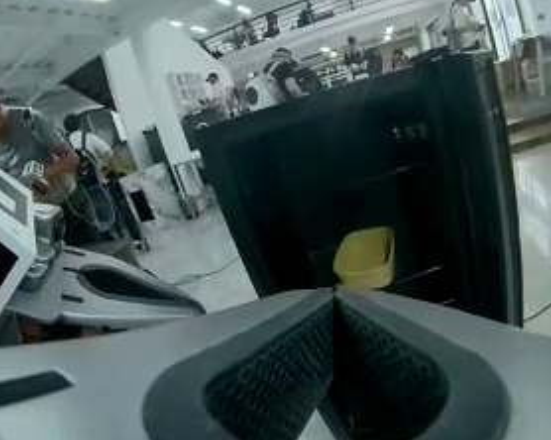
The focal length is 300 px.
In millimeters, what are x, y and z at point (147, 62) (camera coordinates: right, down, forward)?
(-1692, -1877, 3380)

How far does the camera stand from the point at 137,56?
337.6 centimetres

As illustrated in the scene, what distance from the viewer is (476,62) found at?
0.30 m

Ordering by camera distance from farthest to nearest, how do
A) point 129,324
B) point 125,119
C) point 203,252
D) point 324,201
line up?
point 125,119 > point 203,252 > point 324,201 > point 129,324

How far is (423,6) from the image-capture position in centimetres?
330.9

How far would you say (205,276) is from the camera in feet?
7.97

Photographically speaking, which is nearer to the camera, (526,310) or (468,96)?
(468,96)

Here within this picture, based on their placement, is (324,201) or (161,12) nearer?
(324,201)

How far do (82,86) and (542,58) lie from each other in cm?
663.0

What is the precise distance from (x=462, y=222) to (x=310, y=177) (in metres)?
0.28

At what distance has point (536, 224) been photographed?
4.381ft

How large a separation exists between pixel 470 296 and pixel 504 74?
384.8cm

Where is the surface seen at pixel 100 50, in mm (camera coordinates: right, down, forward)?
(-2581, -2193, 3590)

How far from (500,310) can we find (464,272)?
0.299ft

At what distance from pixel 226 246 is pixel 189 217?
4.235 feet

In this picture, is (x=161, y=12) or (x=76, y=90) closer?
(x=161, y=12)

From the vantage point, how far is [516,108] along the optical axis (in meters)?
2.43

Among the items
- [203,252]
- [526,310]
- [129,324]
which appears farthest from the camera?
[203,252]

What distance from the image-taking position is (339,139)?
1.621 feet

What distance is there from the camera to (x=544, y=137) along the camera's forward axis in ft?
6.69

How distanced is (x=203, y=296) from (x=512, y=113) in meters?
3.35

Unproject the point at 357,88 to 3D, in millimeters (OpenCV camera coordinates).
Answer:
(110, -178, 370)

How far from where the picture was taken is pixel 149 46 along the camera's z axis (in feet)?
11.08
